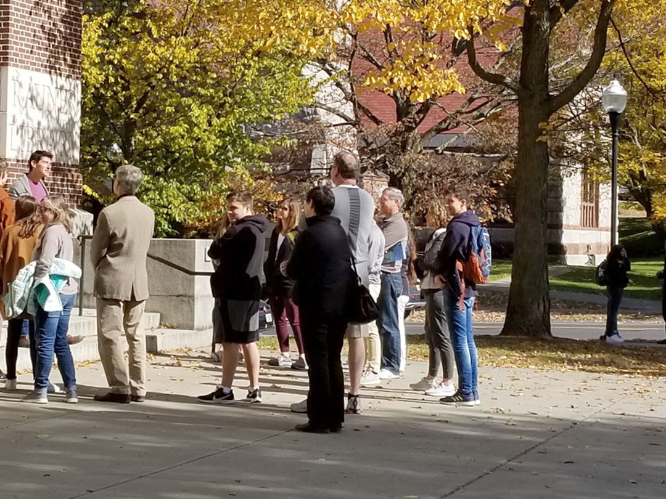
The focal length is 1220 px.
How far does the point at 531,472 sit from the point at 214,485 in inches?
81.0

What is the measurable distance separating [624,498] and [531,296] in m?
10.8

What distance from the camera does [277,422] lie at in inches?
373

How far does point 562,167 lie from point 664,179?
6.21m

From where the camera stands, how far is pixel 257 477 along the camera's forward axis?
23.8 feet

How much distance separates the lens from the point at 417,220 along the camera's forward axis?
3442 centimetres

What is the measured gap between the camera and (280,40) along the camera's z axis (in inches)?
753

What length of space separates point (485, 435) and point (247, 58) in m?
18.1

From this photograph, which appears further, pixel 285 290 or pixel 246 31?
pixel 246 31

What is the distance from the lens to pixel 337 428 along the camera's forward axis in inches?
352

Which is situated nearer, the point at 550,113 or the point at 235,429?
the point at 235,429

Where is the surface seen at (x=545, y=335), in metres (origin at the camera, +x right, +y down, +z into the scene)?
(3.08, 1.25, 17.66)

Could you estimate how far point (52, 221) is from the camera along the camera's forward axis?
10.00m

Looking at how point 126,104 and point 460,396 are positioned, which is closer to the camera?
point 460,396

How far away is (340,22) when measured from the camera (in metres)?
17.4

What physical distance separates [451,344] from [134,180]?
10.5 ft

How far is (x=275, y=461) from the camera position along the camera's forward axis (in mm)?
7808

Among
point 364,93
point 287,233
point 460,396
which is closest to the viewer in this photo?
point 460,396

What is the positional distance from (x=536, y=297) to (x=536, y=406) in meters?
6.96

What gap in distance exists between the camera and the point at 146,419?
9.38 metres

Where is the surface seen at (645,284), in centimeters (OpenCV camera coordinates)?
(945, 105, 3678)

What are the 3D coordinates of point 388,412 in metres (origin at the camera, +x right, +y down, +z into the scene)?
(0.46, 1.37, 10.23)

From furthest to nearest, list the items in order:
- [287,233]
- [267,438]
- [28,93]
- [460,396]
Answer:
[28,93], [287,233], [460,396], [267,438]
